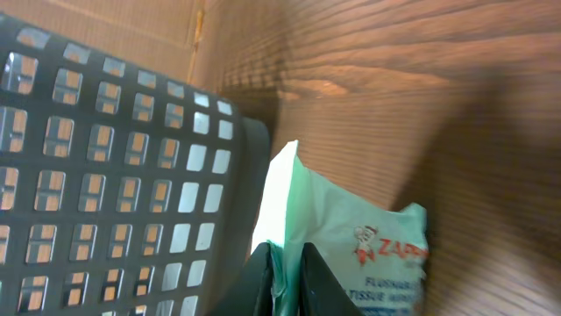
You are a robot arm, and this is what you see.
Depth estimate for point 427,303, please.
About 14 centimeters.

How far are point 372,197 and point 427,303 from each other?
About 6 centimeters.

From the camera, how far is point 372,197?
About 17 centimeters.

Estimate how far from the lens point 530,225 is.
Point 530,225 sits about 11 centimeters away.

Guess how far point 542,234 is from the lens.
10 centimeters.

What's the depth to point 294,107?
Looks like 26 centimeters.

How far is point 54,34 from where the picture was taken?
It's about 19 centimeters away.

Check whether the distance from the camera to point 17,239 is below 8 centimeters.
No

